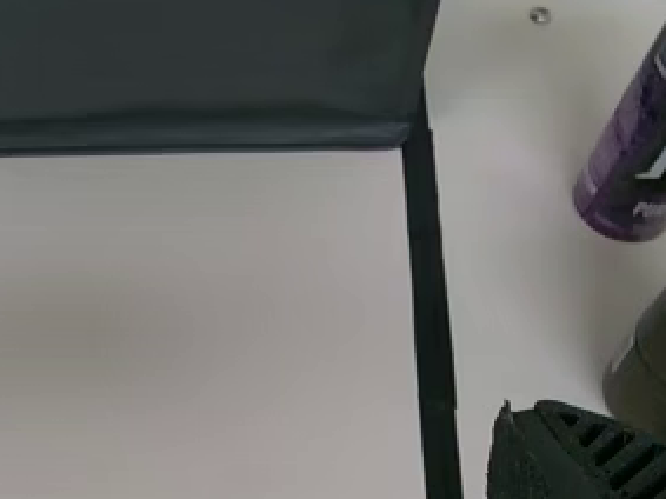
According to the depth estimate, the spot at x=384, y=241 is 0.52m from the camera.
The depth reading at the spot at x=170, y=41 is 0.46m.
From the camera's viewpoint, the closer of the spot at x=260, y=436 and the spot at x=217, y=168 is the spot at x=260, y=436.
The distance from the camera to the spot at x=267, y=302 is 0.49m.
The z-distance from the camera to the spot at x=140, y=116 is 0.51m.
